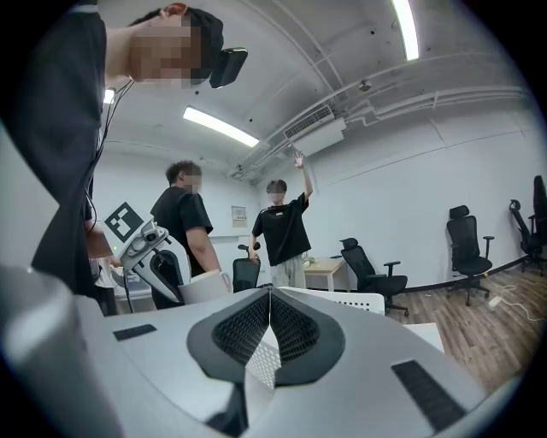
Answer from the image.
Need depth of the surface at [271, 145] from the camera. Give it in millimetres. around 2628 millimetres
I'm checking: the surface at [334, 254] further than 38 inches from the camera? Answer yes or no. yes
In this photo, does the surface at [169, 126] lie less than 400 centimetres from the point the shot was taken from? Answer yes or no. yes
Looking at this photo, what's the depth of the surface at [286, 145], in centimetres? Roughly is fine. around 256 centimetres
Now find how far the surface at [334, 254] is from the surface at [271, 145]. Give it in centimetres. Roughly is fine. around 269 centimetres
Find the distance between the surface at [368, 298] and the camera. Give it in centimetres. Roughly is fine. around 29 centimetres
